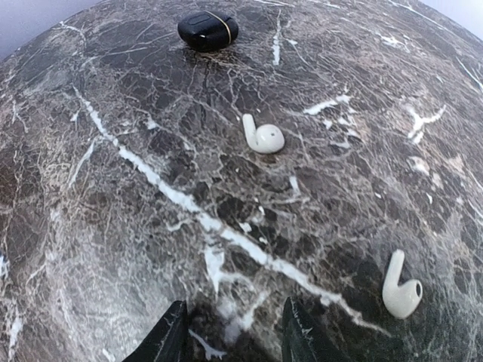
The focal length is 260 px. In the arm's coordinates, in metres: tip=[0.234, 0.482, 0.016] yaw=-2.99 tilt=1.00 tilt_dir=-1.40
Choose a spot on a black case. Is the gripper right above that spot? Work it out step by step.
Black case: at (207, 30)
Spot straight below the gripper: (235, 313)
Error right in the image ≈ -0.019 m
Error up in the image ≈ 0.191 m
Image right, in the arm's axes = (cos(yaw), sin(yaw)) = (cos(-2.99), sin(-2.99)) = (-0.989, -0.151)
Image up, in the arm's axes = (-sin(yaw), cos(yaw)) = (0.151, -0.989)
Move = error right × image right + error up × image up = -0.019 × (-0.989, -0.151) + 0.191 × (0.151, -0.989) = (0.048, -0.186) m
New position = tip + move = (0.234, 0.482) + (0.048, -0.186) = (0.282, 0.296) m
Distance to move = √(0.048² + (-0.186)²) = 0.192 m
Lined up (within 0.02 m)? 0.192 ≥ 0.02, so no
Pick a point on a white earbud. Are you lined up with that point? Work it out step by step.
White earbud: at (401, 299)
Spot straight below the gripper: (235, 313)
Error right in the image ≈ 0.070 m
Error up in the image ≈ -0.004 m
Image right, in the arm's axes = (cos(yaw), sin(yaw)) = (cos(-2.99), sin(-2.99)) = (-0.989, -0.151)
Image up, in the arm's axes = (-sin(yaw), cos(yaw)) = (0.151, -0.989)
Move = error right × image right + error up × image up = 0.070 × (-0.989, -0.151) + (-0.004) × (0.151, -0.989) = (-0.070, -0.007) m
New position = tip + move = (0.234, 0.482) + (-0.070, -0.007) = (0.164, 0.475) m
Distance to move = √((-0.070)² + (-0.007)²) = 0.070 m
Lined up (within 0.02 m)? 0.070 ≥ 0.02, so no
